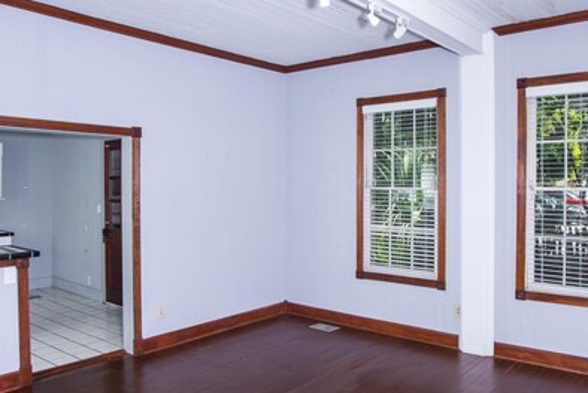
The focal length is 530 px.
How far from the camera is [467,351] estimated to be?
186 inches

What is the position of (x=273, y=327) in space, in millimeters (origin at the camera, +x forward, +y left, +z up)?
(5681, 207, -1401)

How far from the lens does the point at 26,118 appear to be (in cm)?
410

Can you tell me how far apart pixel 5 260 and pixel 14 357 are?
29.0 inches

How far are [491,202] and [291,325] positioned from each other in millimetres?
2520

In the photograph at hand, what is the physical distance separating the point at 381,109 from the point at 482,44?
124 centimetres

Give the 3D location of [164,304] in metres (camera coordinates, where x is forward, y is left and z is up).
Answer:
(5.07, 1.21, -1.01)

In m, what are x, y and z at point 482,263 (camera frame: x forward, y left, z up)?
(4.63, -1.69, -0.60)

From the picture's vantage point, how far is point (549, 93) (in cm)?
430

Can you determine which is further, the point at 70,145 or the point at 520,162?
the point at 70,145

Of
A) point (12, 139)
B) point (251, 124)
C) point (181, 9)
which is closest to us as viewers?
point (181, 9)

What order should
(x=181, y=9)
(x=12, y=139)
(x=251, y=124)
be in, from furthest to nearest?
(x=12, y=139), (x=251, y=124), (x=181, y=9)

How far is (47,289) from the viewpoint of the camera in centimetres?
771

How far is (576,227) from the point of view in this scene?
4.22 meters

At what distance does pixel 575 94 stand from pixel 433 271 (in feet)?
6.67

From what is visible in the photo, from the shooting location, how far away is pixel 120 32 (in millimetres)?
4664

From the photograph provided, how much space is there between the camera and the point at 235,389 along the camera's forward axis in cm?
405

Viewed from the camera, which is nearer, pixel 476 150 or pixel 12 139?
pixel 476 150

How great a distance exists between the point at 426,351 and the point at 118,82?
3655mm

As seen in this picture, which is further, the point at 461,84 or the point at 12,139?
the point at 12,139

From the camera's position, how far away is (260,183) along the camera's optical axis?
604 cm

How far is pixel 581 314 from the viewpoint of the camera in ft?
13.7

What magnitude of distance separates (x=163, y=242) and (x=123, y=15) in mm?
2033
